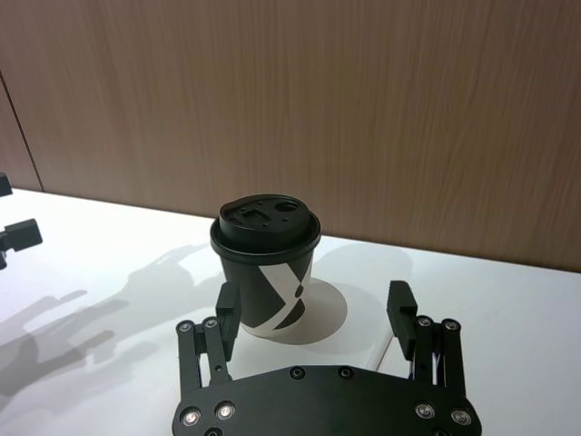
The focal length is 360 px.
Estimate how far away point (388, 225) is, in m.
0.43
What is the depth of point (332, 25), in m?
0.35
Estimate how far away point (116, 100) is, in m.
0.47
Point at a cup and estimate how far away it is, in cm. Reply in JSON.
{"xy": [265, 235], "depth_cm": 26.0}
